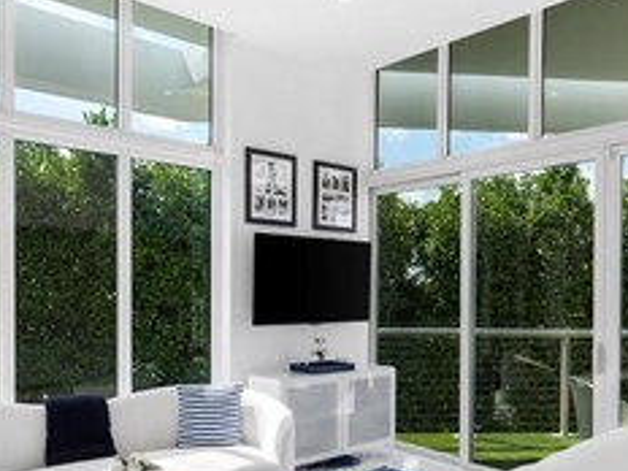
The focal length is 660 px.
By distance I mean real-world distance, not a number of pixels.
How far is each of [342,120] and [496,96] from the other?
4.28ft

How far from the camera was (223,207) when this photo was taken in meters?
4.76

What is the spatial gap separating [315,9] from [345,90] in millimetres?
1278

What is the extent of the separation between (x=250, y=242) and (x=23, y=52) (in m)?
1.80

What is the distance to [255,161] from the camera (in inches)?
191

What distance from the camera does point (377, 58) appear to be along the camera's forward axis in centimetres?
512

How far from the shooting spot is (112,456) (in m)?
3.57

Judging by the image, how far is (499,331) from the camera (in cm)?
450

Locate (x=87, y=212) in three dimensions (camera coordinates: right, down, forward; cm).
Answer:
(-138, -11, 426)

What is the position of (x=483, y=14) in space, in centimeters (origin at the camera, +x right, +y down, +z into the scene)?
(108, -135, 420)

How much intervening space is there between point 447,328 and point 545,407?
944 millimetres

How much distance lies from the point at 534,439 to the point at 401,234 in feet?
6.21

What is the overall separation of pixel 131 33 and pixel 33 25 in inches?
22.8

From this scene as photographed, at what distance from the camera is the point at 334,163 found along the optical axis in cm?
532

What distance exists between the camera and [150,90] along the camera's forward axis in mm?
4576

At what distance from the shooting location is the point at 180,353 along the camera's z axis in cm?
457

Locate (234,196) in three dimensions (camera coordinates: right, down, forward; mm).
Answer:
(-537, -245, 4748)

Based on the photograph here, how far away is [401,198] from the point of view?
5292 millimetres
